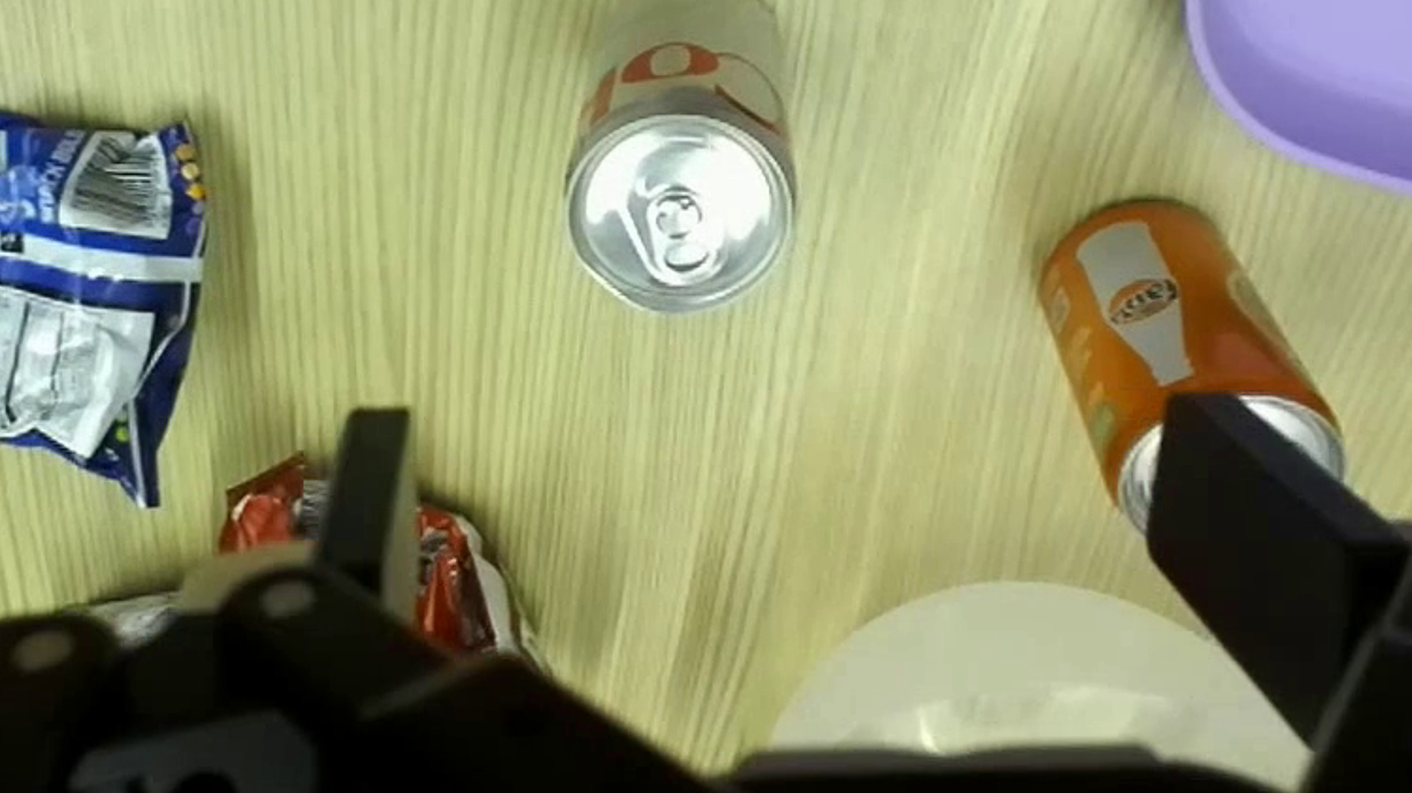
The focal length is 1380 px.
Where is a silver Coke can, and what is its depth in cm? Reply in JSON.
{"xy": [677, 179], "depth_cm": 32.4}
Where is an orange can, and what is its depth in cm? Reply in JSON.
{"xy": [1164, 330], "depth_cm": 36.7}
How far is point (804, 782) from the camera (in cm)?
9.0
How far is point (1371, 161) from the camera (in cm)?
38.2
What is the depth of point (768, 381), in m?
0.48
